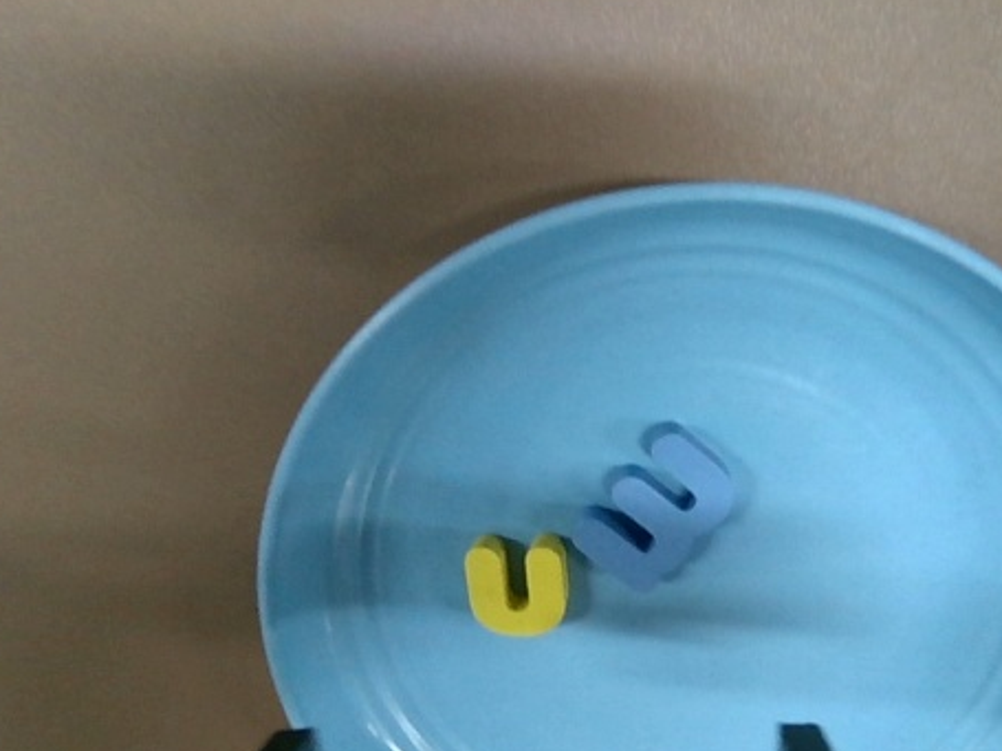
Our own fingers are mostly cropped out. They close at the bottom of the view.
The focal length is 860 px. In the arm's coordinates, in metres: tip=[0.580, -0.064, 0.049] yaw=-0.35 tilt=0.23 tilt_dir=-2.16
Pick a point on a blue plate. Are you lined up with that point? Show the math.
Blue plate: pixel (954, 454)
Going straight down, the gripper lands at: (570, 614)
Gap right in the picture ≈ 0.085 m
Gap up in the picture ≈ 0.043 m
Picture right, in the arm's axes = (cos(yaw), sin(yaw)) = (cos(-0.35), sin(-0.35)) = (0.939, -0.343)
Picture up, in the arm's axes = (-sin(yaw), cos(yaw)) = (0.343, 0.939)
Move = gap right · picture right + gap up · picture up = 0.085 · (0.939, -0.343) + 0.043 · (0.343, 0.939) = (0.095, 0.011) m
Goal = tip + move = (0.580, -0.064) + (0.095, 0.011) = (0.675, -0.053) m
Distance to move = √(0.095² + 0.011²) = 0.096 m
Lined up (within 0.02 m)? 0.096 ≥ 0.02, so no
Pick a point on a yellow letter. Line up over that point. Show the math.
Yellow letter: pixel (518, 617)
Going straight down, the gripper lands at: (570, 614)
Gap right in the picture ≈ -0.011 m
Gap up in the picture ≈ 0.002 m
Picture right, in the arm's axes = (cos(yaw), sin(yaw)) = (cos(-0.35), sin(-0.35)) = (0.939, -0.343)
Picture up, in the arm's axes = (-sin(yaw), cos(yaw)) = (0.343, 0.939)
Move = gap right · picture right + gap up · picture up = -0.011 · (0.939, -0.343) + 0.002 · (0.343, 0.939) = (-0.010, 0.006) m
Goal = tip + move = (0.580, -0.064) + (-0.010, 0.006) = (0.570, -0.058) m
Distance to move = √((-0.010)² + 0.006²) = 0.012 m
Lined up before moving (within 0.02 m)? 0.012 < 0.02, so yes
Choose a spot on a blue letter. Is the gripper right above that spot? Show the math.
Blue letter: pixel (659, 503)
Going straight down, the gripper lands at: (570, 614)
Gap right in the picture ≈ 0.021 m
Gap up in the picture ≈ 0.031 m
Picture right, in the arm's axes = (cos(yaw), sin(yaw)) = (cos(-0.35), sin(-0.35)) = (0.939, -0.343)
Picture up, in the arm's axes = (-sin(yaw), cos(yaw)) = (0.343, 0.939)
Move = gap right · picture right + gap up · picture up = 0.021 · (0.939, -0.343) + 0.031 · (0.343, 0.939) = (0.030, 0.022) m
Goal = tip + move = (0.580, -0.064) + (0.030, 0.022) = (0.610, -0.042) m
Distance to move = √(0.030² + 0.022²) = 0.037 m
Lined up (within 0.02 m)? 0.037 ≥ 0.02, so no
